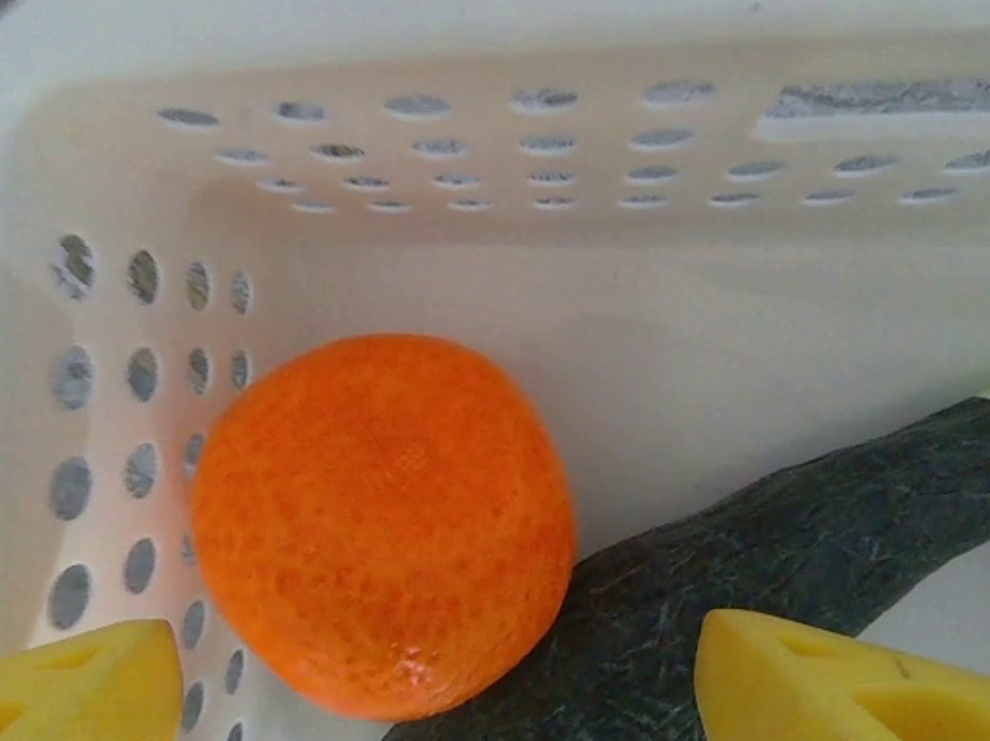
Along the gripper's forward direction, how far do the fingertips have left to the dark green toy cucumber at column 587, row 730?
about 1.5 centimetres
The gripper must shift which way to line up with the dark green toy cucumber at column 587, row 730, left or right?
right
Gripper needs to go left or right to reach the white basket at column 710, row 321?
right
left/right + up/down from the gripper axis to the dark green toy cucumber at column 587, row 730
2.5 centimetres to the right, 3.3 centimetres down
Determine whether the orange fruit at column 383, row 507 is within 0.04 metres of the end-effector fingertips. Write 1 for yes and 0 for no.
1
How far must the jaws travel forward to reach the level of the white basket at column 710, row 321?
about 6.2 centimetres
